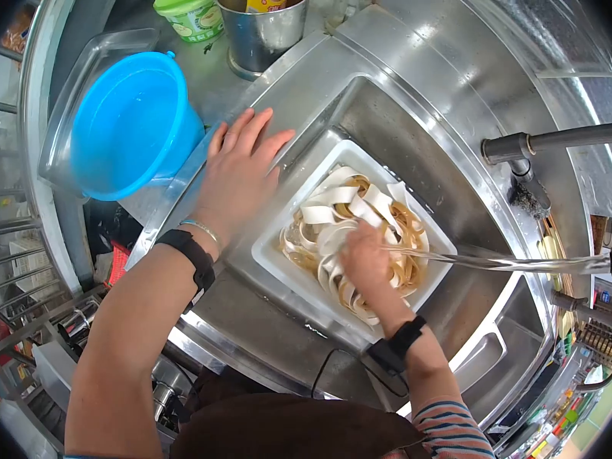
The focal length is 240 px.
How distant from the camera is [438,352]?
1.014ft

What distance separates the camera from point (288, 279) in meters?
0.50

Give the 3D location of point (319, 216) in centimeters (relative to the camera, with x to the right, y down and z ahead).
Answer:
(2.9, -2.7, 50.1)

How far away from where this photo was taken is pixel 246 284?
55.6 cm

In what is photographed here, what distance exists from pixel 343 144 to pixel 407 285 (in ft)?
1.25

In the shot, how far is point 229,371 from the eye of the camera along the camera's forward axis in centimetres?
31.5

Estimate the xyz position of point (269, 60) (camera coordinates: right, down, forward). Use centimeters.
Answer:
(-5.7, -26.7, 29.9)

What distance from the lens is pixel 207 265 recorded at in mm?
230

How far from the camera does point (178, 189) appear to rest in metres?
0.30

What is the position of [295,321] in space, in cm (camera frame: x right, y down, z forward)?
(-2.6, 23.5, 57.0)

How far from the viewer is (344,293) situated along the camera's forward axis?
0.53 m

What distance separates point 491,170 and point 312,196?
0.39m

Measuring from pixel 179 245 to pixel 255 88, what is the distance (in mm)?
236

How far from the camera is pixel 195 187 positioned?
11.74 inches

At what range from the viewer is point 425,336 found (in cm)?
32.2
